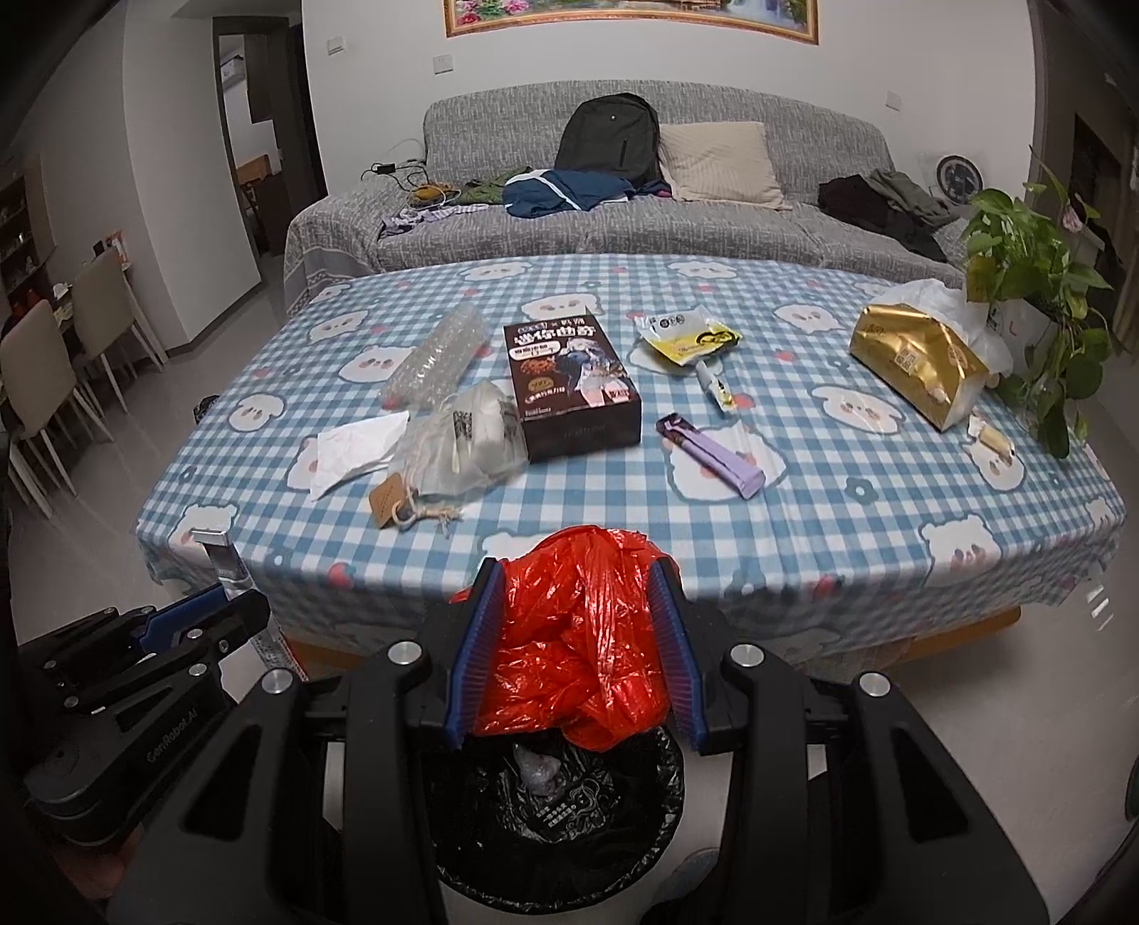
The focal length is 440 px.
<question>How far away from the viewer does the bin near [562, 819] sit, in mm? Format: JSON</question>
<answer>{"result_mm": 471}</answer>
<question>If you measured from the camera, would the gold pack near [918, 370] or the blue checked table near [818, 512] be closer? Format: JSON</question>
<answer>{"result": "blue checked table"}</answer>
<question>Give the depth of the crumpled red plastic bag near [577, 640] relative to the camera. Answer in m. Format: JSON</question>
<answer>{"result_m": 0.110}</answer>
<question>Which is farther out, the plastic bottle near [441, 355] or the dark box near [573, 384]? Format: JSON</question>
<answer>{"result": "plastic bottle"}</answer>
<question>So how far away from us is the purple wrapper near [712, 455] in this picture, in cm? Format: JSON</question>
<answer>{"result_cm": 32.5}</answer>
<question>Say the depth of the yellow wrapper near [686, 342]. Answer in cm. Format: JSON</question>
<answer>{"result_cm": 44.2}</answer>
